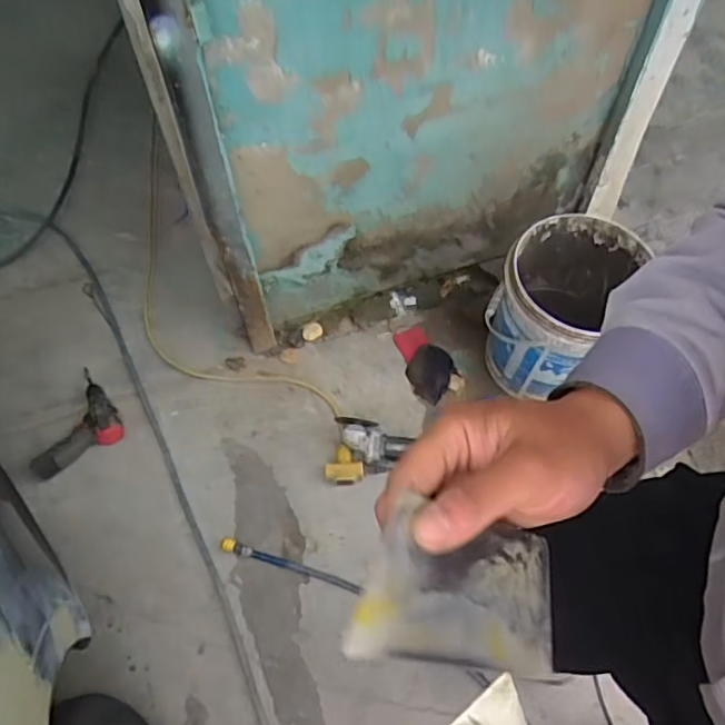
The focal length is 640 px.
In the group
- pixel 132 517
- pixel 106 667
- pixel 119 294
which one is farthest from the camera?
pixel 119 294

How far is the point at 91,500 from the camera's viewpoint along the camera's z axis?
4.496 feet

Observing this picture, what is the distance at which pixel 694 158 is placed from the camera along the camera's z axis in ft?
6.00

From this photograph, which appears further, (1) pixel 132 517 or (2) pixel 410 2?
(1) pixel 132 517

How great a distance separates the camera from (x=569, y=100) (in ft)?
4.20

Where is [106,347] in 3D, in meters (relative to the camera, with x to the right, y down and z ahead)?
(-0.622, -0.036, 1.541)

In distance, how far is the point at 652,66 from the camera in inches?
47.40

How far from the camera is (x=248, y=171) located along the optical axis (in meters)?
1.14

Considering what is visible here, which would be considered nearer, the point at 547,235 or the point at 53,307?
the point at 547,235

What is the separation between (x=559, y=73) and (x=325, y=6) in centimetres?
49.6

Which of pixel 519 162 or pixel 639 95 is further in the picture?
pixel 519 162

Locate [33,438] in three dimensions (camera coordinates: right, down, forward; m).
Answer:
(-0.758, 0.176, 1.465)

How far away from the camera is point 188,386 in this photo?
4.970ft

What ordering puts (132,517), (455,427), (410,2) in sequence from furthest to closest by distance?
(132,517), (410,2), (455,427)

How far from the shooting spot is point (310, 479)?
1420 mm

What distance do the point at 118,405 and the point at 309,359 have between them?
451mm

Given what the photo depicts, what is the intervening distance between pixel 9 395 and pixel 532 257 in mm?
1244

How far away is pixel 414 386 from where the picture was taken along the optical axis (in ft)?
4.84

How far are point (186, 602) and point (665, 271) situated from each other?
1.19 m

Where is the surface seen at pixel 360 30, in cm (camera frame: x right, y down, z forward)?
(-0.3, -55.5, 106.2)

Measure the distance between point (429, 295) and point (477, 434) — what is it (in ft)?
4.46

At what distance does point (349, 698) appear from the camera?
3.983ft

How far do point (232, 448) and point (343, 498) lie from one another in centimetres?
28.0
